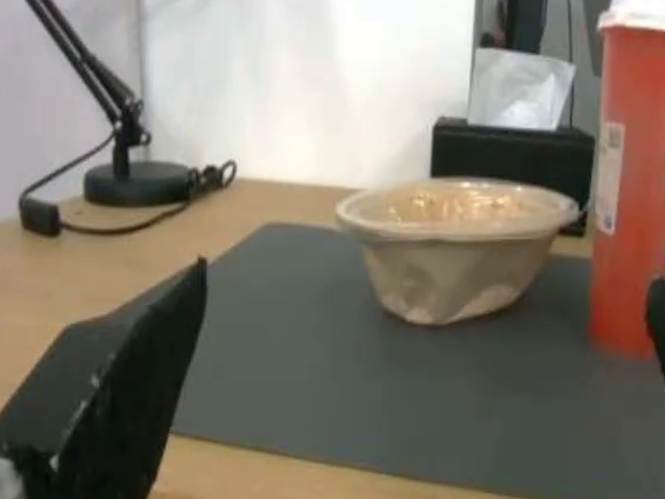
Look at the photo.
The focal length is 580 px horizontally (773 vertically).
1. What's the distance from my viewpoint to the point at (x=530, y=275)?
452 mm.
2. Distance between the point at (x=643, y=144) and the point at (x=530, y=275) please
119 mm.
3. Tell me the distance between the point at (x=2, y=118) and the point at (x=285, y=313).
793 mm.
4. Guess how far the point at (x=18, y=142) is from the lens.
1026 mm.
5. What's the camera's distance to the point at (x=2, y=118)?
1024 mm.
